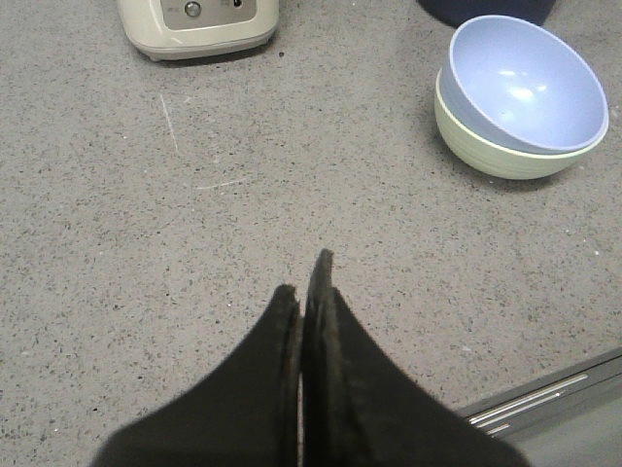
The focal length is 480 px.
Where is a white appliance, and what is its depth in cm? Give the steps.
Position in the image: (169, 29)
Edges: (124, 30), (274, 30)
Apparent span = 274 - 124 = 150 px
Physical span ≈ 13.9 cm
Distance from the camera = focal length × physical span / apparent span = 480 × 13.9 / 150 = 44.5 cm
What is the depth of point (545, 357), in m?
0.312
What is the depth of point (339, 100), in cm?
45.3
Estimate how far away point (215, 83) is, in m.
0.459
